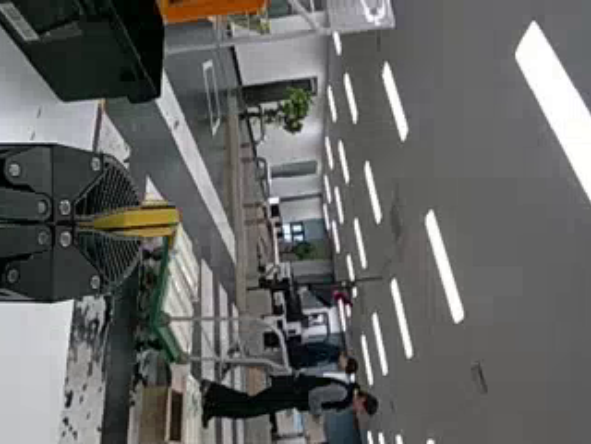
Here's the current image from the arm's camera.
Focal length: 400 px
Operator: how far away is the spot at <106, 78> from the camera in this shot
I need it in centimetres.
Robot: The spot at <106, 78> sits about 53.9 cm away.
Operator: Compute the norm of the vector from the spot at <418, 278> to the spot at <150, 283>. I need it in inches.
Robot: About 156.8 in apart.
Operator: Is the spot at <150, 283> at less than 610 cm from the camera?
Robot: Yep.
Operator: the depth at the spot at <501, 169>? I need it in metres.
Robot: Its depth is about 3.249 m.
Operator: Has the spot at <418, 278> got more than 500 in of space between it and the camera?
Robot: Nope.
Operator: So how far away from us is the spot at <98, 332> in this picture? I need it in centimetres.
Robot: The camera is 204.8 cm from the spot at <98, 332>.
